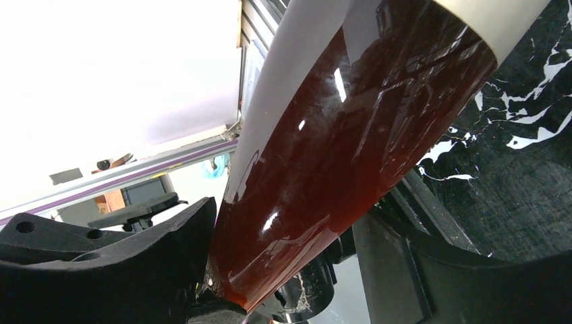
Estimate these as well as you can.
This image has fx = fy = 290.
I need to know which of the surface at (21, 188) and the surface at (271, 110) is farther from the camera. -> The surface at (21, 188), by depth.
Quick one: depth of the surface at (348, 196)? -> Estimated at 10.0 centimeters.
how far is the surface at (238, 307) from the surface at (55, 171) in real life -> Approximately 50.0 centimeters.
What is the depth value of the surface at (55, 171)? -> About 47.5 centimeters.
